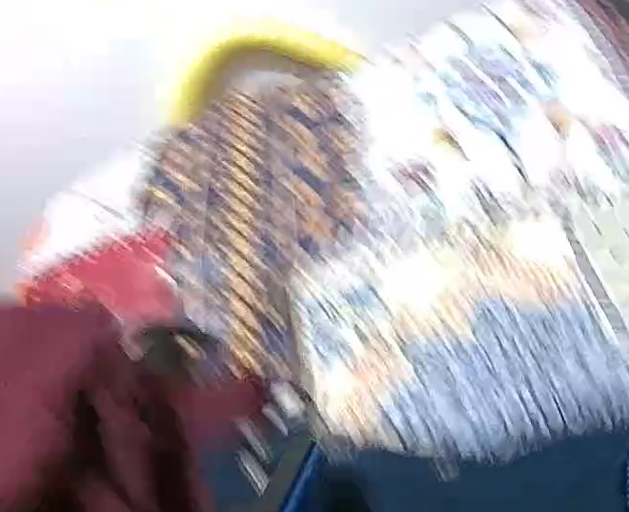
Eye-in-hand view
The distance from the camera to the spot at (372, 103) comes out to 41.4 centimetres.
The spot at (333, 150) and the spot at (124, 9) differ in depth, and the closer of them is the spot at (333, 150).
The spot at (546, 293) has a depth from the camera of 28.8 centimetres.
